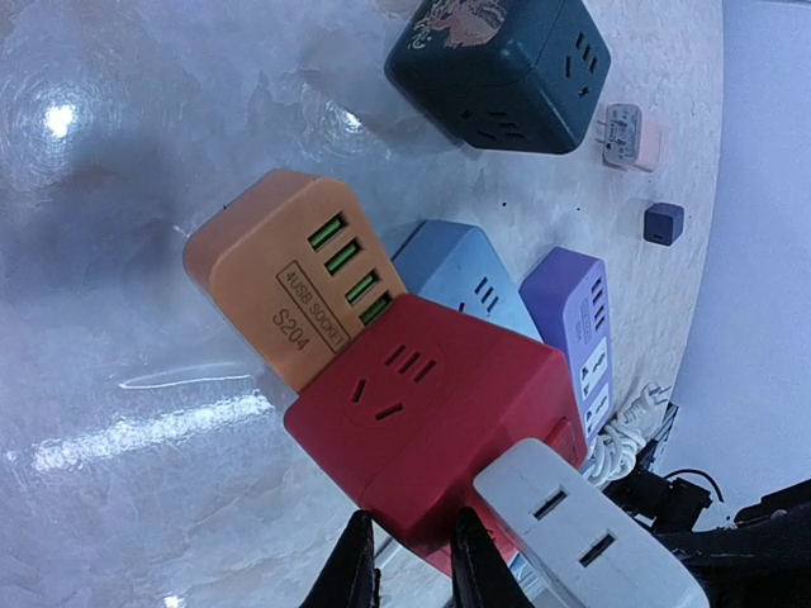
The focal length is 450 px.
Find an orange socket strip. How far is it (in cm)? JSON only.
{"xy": [292, 260], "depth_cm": 11.6}
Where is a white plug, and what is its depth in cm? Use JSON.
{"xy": [598, 560], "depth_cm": 6.8}
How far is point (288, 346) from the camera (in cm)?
12.2
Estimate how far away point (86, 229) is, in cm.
10.3
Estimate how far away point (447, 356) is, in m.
0.12
